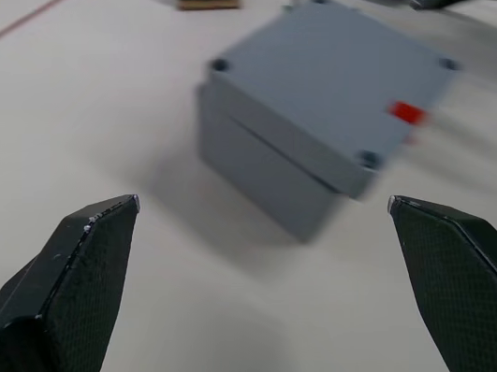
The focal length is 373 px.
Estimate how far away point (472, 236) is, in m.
0.070
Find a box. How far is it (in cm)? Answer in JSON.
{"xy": [323, 141], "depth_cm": 12.2}
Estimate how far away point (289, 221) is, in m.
0.161
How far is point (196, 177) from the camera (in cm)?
18.5
